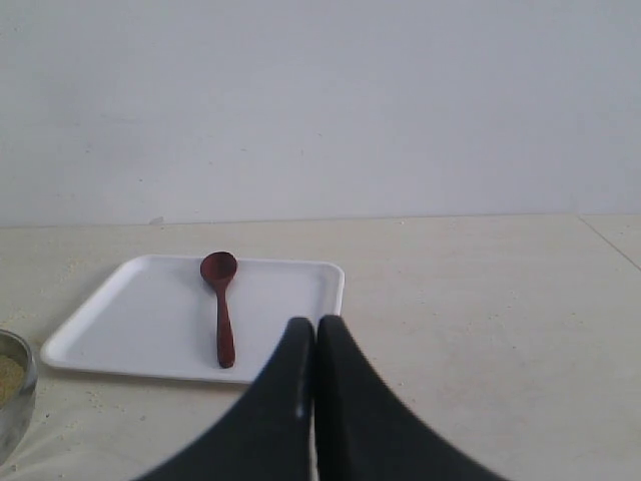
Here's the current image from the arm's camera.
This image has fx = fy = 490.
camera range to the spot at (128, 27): 59 centimeters
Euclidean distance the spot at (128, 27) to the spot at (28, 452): 46 centimeters
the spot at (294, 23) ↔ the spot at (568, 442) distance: 50 centimeters
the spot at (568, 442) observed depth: 36 centimeters
